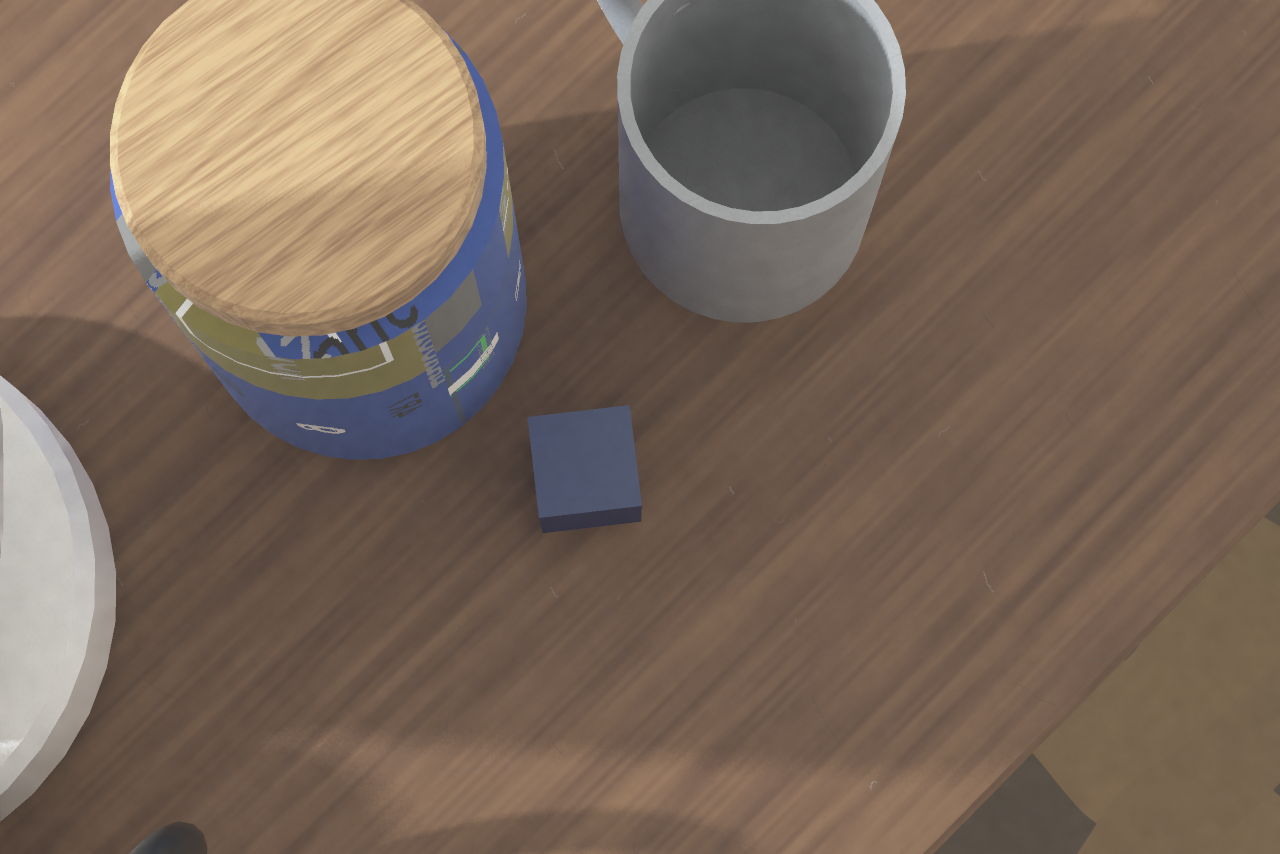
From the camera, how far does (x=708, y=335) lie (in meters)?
0.690

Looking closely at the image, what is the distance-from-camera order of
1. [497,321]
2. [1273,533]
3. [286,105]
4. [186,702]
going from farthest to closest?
[1273,533], [186,702], [497,321], [286,105]

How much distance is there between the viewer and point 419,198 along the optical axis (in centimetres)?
54.4

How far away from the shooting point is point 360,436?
64.6 cm

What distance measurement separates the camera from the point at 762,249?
61.6cm

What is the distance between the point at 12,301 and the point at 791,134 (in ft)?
0.691

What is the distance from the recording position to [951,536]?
0.680m

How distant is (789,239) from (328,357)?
11.8cm

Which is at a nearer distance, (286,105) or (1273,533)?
(286,105)

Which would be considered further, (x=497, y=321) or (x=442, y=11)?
(x=442, y=11)

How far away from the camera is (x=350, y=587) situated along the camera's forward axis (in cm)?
67.7

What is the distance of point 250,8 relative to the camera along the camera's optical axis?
1.808 feet

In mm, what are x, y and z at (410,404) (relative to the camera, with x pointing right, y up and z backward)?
(-55, 5, -625)

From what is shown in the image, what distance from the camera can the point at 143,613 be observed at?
67.6 centimetres

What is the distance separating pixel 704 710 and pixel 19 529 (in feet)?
0.583

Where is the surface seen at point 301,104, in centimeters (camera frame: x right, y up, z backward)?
(-7.1, 6.7, -54.7)

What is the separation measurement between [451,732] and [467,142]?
0.186m
